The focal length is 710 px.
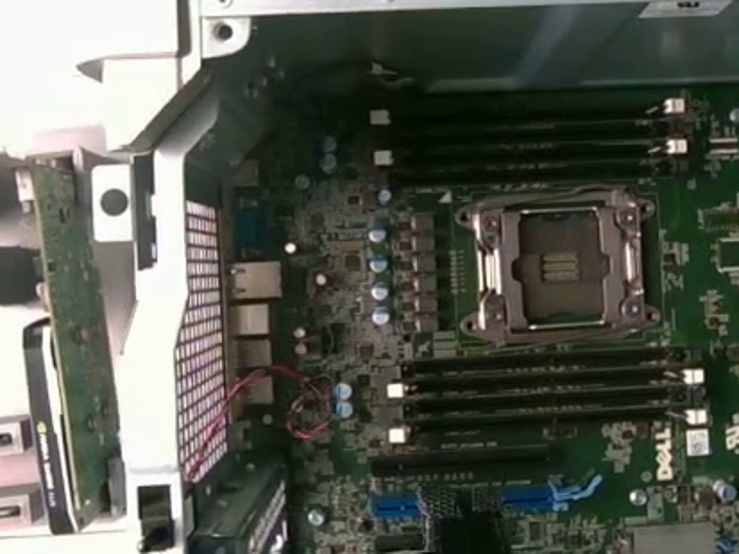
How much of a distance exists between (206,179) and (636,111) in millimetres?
215

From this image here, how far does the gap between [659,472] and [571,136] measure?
0.179m

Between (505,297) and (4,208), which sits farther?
(4,208)

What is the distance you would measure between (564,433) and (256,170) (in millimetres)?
203

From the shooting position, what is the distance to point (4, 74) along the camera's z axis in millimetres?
392

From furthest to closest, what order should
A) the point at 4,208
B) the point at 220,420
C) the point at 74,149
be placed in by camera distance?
the point at 4,208, the point at 74,149, the point at 220,420

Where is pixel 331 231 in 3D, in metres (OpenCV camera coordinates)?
(-0.018, -0.023, 0.362)

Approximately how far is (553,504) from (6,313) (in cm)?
29.9

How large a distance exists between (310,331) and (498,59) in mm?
161

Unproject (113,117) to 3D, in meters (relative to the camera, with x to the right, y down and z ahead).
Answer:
(-0.078, -0.049, 0.221)

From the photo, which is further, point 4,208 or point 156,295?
point 4,208

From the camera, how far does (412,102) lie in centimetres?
35.5

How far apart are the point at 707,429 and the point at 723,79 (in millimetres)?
181

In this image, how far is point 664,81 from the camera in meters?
0.343

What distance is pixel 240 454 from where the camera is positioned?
34.5cm

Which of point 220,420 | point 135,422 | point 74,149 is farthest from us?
point 74,149

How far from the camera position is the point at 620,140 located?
1.147 ft

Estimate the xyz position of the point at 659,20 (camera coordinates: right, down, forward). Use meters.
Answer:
(0.110, -0.097, 0.254)

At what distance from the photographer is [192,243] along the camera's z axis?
0.290 m

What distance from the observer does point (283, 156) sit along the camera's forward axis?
36.3 centimetres

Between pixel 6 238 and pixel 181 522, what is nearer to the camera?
pixel 181 522

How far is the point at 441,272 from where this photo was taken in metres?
0.359

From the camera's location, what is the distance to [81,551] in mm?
388
